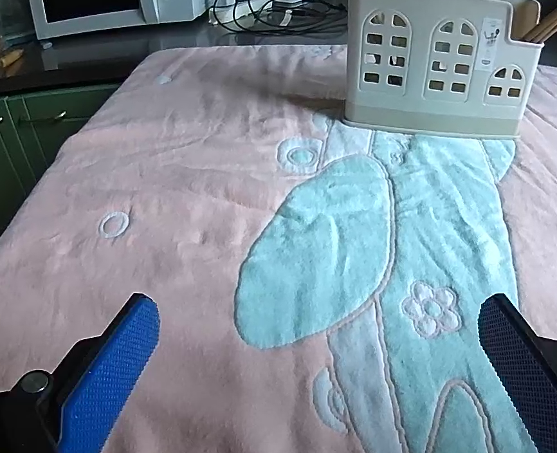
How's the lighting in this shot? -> It's fairly dim and cool-toned, with the back of the scene darker.
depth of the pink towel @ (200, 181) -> 32.1 cm
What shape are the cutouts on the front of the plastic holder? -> They're arched, window-like openings split into small panes.
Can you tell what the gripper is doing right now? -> The gripper is open and empty over the cloth, so the exact task isn't clear.
